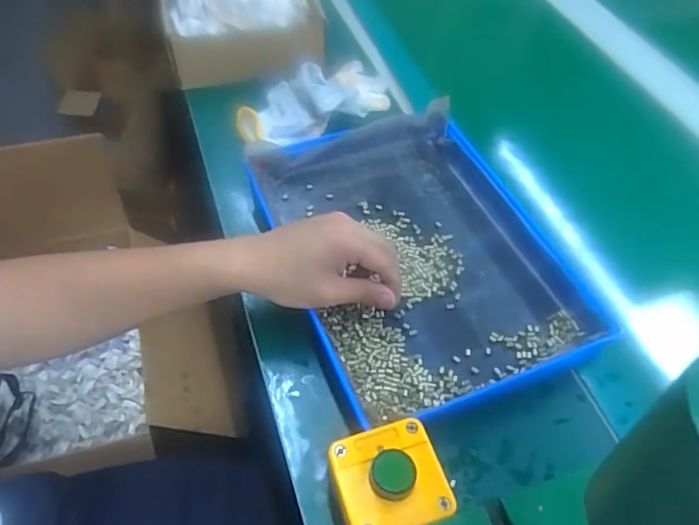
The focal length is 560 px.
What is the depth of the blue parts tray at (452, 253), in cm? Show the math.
Edges: (377, 120), (491, 400)
Real span ≈ 28.5 cm
Apparent span = √((491 − 377)² + (400 − 120)²) = 302 px
Distance from the camera = focal length × real span / apparent span = 560 × 28.5 / 302 = 52.8 cm
